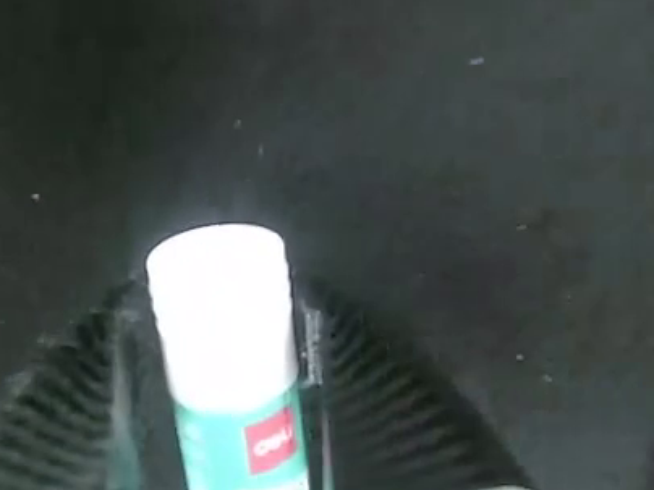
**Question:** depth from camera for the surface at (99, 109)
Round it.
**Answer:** 5 in

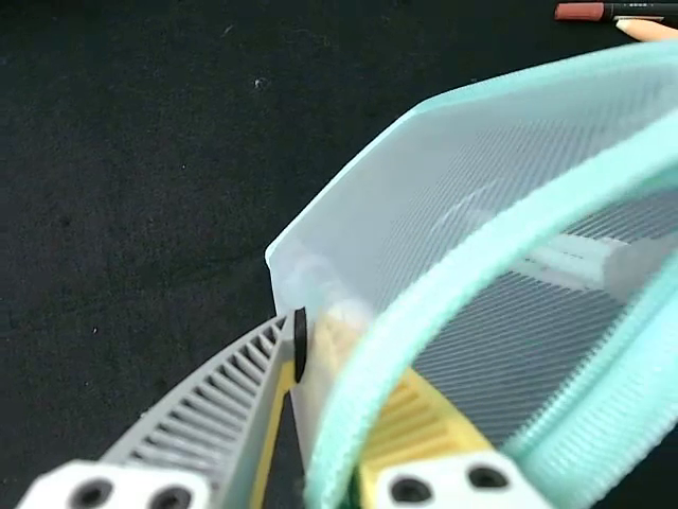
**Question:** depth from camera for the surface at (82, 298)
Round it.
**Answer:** 10 in

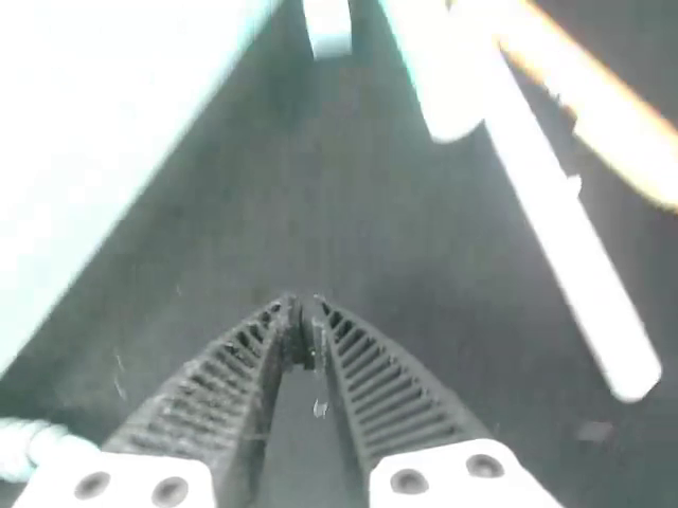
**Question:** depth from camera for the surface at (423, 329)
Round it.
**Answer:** 7 in

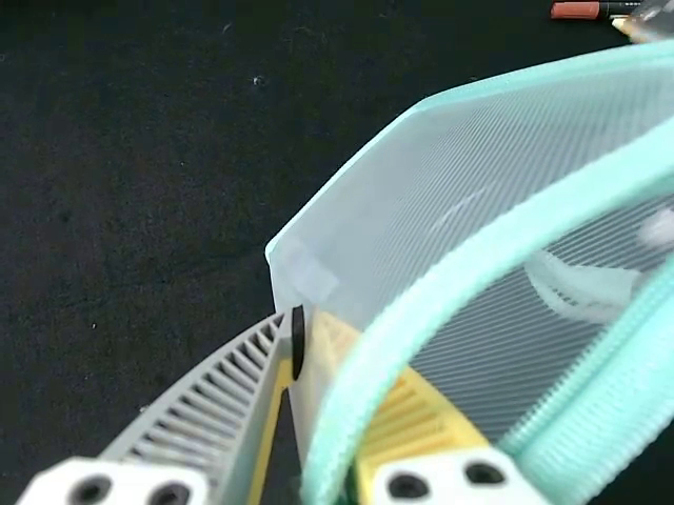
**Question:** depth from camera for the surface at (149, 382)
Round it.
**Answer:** 10 in

